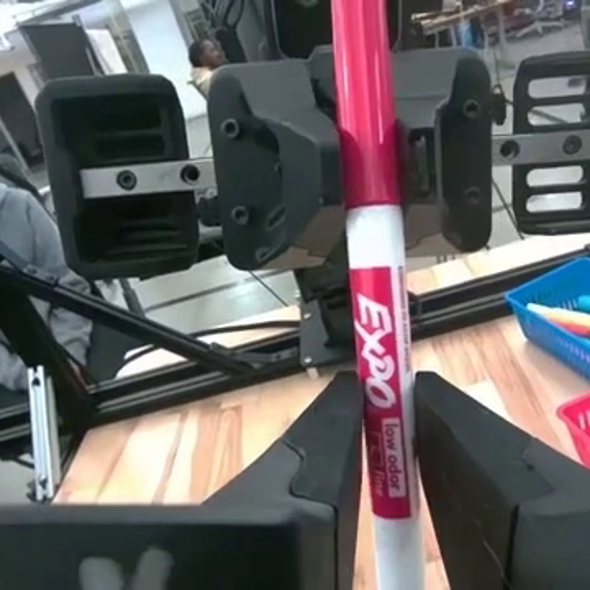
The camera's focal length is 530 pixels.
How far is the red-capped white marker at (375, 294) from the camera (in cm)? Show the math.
Actual size: about 1.1 cm
Edges: (352, 296), (407, 292)
Apparent size = sqrt((407 - 352)^2 + (296 - 292)^2) = 55 px
Depth = focal length * actual size / apparent size = 530 * 1.1 / 55 = 10.6 cm
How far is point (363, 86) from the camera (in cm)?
9.9
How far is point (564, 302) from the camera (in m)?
0.597
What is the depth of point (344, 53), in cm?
10.0
